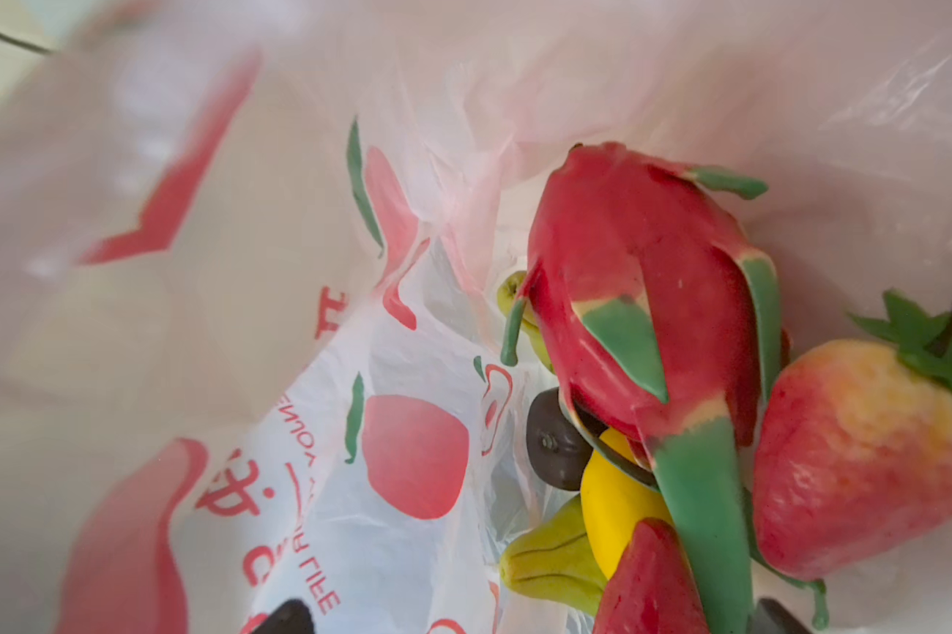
After a vertical flip (top swapped with bottom), which half of the image would the dragon fruit @ column 639, row 283 be in, right or left?
=> Right
If someone slid the lemon @ column 616, row 509 farther out on the gripper's same side, would it move right or left as seen by the camera?
=> Right
Someone meant to say 'the right one' of the strawberry @ column 876, row 452 and the dragon fruit @ column 639, row 283, as the camera sees them, but said 'the left one' by mistake. Which did they intend, the dragon fruit @ column 639, row 283 or the strawberry @ column 876, row 452?
=> The strawberry
If the wrist camera were rolled a half turn about its viewing axis before the shot, which side of the strawberry @ column 876, row 452 would the lemon @ column 616, row 509 appear on, right or left?
=> Right
Flicking between left and right images of a stereo camera here, which would appear to jump less: the lemon @ column 616, row 509 or the strawberry @ column 876, row 452?
=> The lemon
